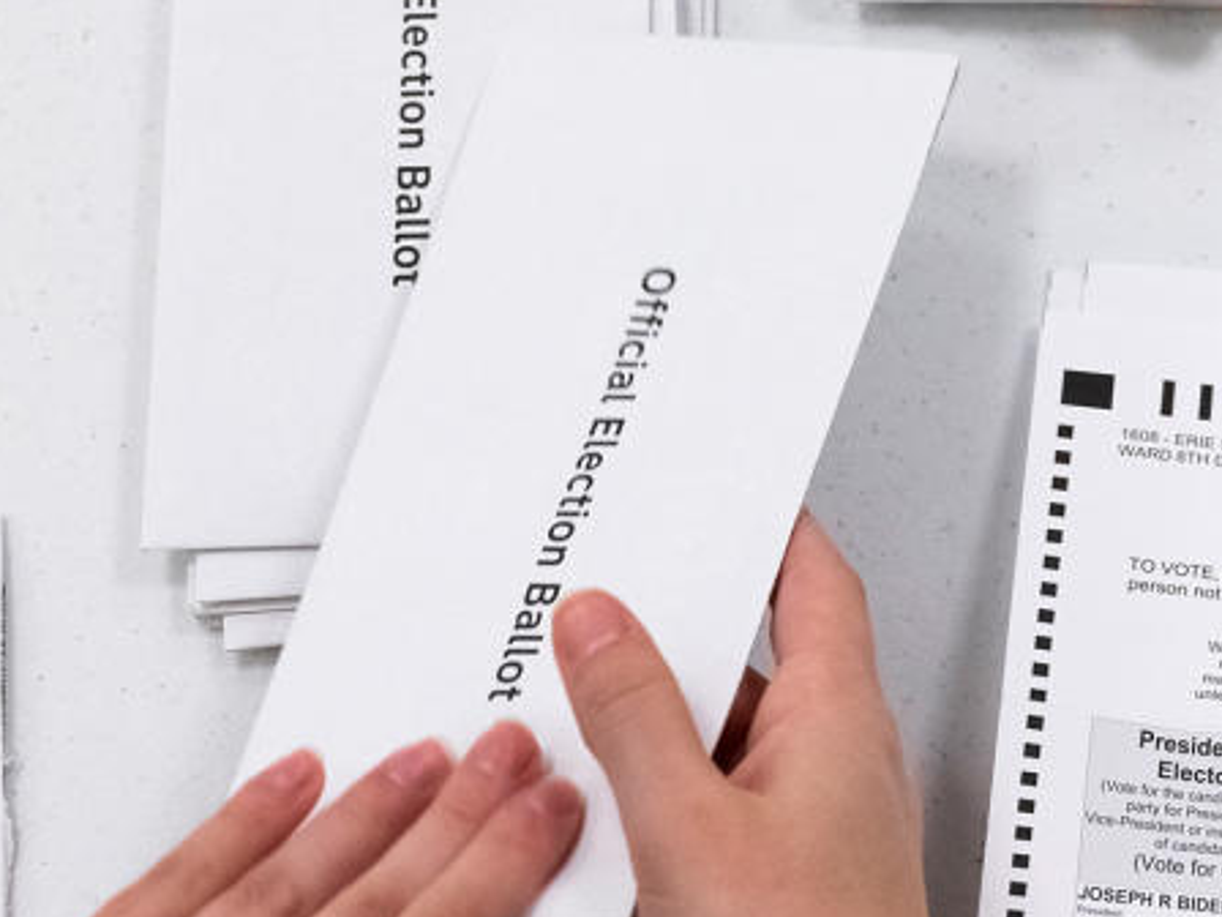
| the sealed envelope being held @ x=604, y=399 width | 8 centimeters |
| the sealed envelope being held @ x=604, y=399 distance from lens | 75 centimeters |
